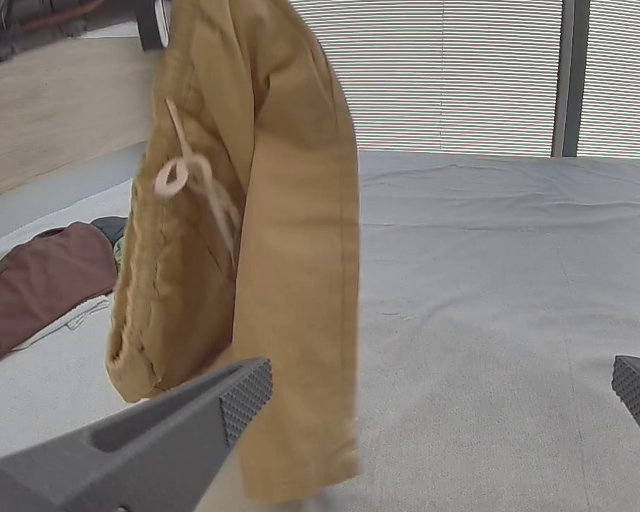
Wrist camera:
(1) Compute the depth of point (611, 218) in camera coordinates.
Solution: Around 699 millimeters
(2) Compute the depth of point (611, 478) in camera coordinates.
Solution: Around 260 millimeters
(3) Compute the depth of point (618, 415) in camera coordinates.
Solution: Around 309 millimeters
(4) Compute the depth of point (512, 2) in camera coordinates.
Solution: Around 1071 millimeters
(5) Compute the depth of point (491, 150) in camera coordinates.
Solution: Around 1380 millimeters
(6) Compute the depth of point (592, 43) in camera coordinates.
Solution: Around 951 millimeters
